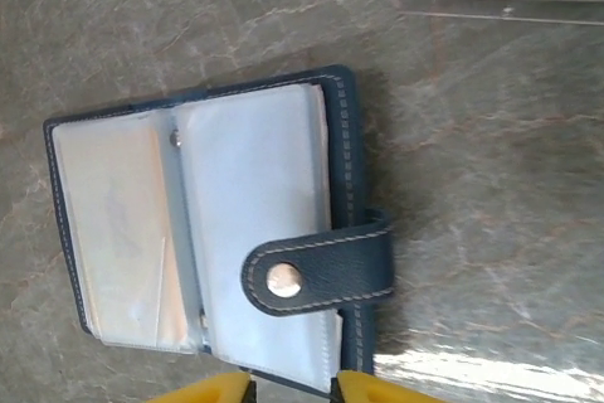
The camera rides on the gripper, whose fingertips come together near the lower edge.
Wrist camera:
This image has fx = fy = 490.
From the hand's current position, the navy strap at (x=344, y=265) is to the right.
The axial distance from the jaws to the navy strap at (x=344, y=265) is 1.7 in.
